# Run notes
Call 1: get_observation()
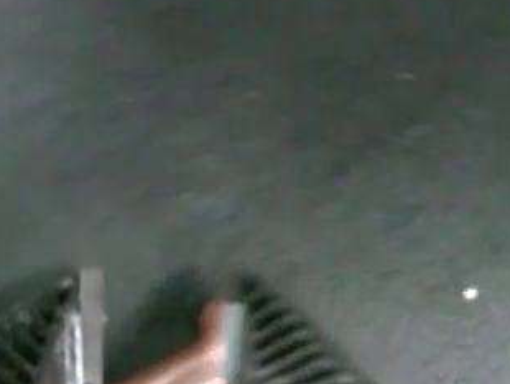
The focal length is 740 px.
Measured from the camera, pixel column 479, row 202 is 17.1 cm away.
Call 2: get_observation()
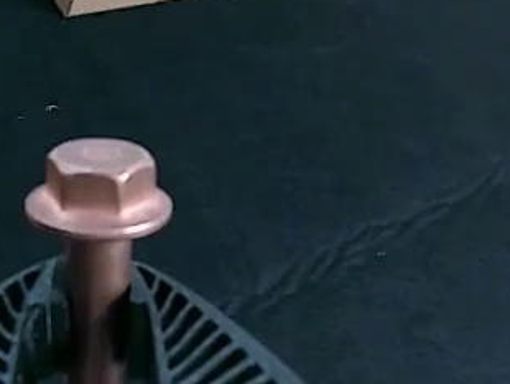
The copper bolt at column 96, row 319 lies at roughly 12.2 cm from the camera.
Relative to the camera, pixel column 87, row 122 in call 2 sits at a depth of 39.3 cm.
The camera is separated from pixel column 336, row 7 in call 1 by 13.7 cm.
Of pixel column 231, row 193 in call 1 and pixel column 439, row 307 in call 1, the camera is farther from pixel column 439, row 307 in call 1.
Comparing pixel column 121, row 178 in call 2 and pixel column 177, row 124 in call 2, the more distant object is pixel column 177, row 124 in call 2.
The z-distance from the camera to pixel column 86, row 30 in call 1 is 12.1 cm.
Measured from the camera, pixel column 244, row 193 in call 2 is 39.1 cm away.
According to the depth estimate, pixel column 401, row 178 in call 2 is 43.6 cm from the camera.
